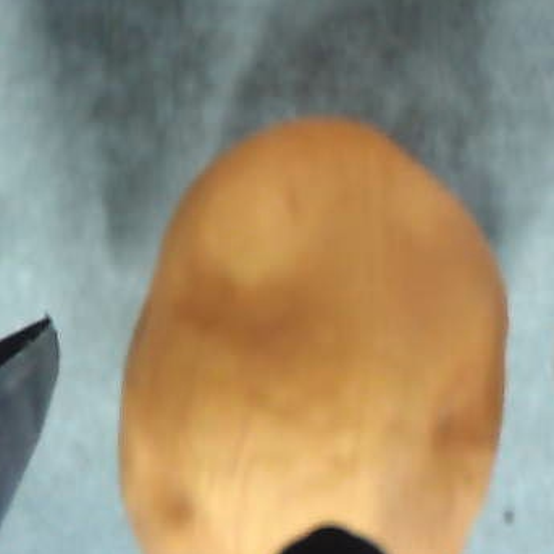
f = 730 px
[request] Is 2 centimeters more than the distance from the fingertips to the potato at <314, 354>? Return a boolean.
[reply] False
